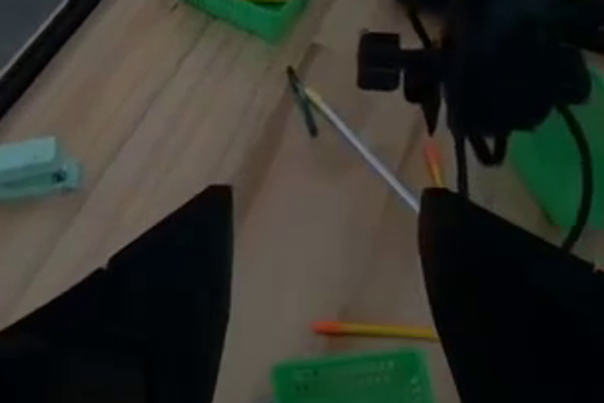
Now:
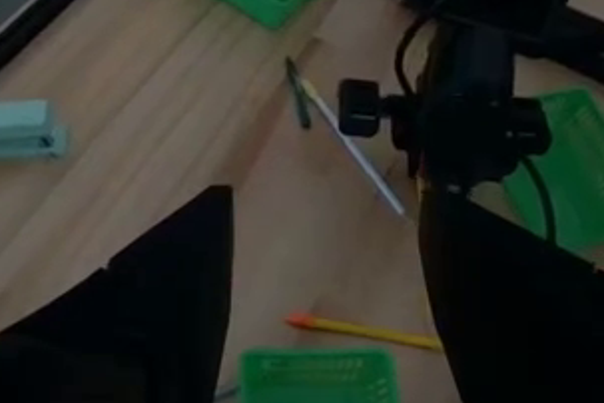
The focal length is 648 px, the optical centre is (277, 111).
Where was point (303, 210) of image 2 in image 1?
[320, 217]
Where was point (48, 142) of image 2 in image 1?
[61, 177]
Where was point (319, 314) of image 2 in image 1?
[347, 319]
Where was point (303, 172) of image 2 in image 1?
[316, 179]
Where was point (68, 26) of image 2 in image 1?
[69, 61]
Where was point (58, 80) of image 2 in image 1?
[65, 115]
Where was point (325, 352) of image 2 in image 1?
[355, 356]
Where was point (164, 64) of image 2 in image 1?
[167, 88]
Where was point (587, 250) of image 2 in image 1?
out of view
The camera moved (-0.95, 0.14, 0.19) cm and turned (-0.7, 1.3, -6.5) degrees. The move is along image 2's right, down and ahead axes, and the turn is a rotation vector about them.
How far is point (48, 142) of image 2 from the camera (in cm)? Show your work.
Match in image 1: (61, 177)
Lens distortion: small
With the camera's turn undone = (61, 177) rotated by (0.7, -1.3, 6.5) degrees = (39, 144)
Shift in x = 39 - 48 = -9 px, too small to triangulate
Depth by eye ≈ 59.6 cm
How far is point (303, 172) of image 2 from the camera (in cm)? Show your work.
Match in image 1: (316, 179)
Lens distortion: small
With the camera's turn undone = (316, 179) rotated by (0.7, -1.3, 6.5) degrees = (294, 174)
Shift in x = 294 - 303 = -9 px, too small to triangulate
Depth by eye ≈ 61.8 cm
